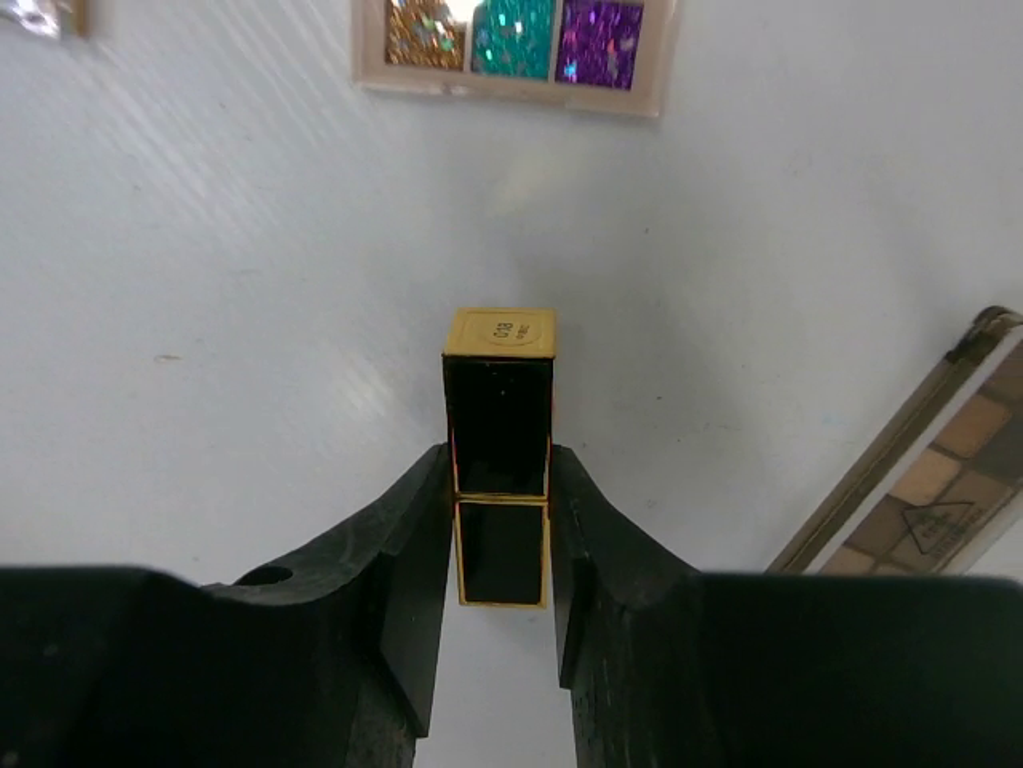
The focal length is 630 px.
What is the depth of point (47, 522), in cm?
19.7
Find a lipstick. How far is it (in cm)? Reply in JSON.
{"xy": [499, 402], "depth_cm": 13.2}
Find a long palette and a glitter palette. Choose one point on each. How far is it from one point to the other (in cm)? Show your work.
Long palette: at (927, 482), depth ~ 19.6 cm
Glitter palette: at (509, 48), depth ~ 14.1 cm
Offset in the image plane ~ 16.9 cm
Depth offset = 19.6 - 14.1 = 5.5 cm
Distance = sqrt(offset in the image plane**2 + depth offset**2) = sqrt(16.9**2 + 5.5**2) = 17.8 cm
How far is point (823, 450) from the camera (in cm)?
19.5
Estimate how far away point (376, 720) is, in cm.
7.3
